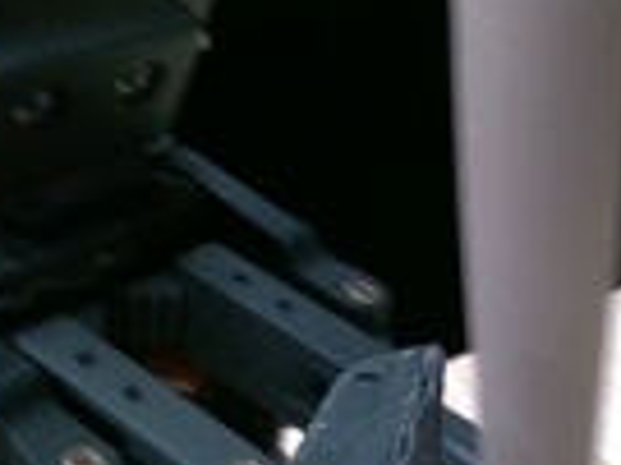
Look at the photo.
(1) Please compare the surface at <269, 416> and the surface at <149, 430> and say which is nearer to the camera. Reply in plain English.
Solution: In the depth comparison of the surface at <269, 416> and the surface at <149, 430>, the closer one is the surface at <149, 430>.
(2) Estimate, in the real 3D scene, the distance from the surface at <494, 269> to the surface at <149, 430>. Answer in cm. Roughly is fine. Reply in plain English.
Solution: The Euclidean distance from the surface at <494, 269> to the surface at <149, 430> measures 7 centimetres.
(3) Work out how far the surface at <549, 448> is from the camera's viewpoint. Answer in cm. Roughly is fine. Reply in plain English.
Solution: The photo places the surface at <549, 448> at a depth of 12 centimetres.
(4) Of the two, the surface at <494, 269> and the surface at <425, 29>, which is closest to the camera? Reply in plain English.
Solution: Of the surface at <494, 269> and the surface at <425, 29>, the camera is closer to the surface at <494, 269>.
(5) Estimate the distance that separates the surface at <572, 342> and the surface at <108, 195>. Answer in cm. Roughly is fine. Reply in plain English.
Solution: The vector from the surface at <572, 342> to the surface at <108, 195> has a length of 11 centimetres.
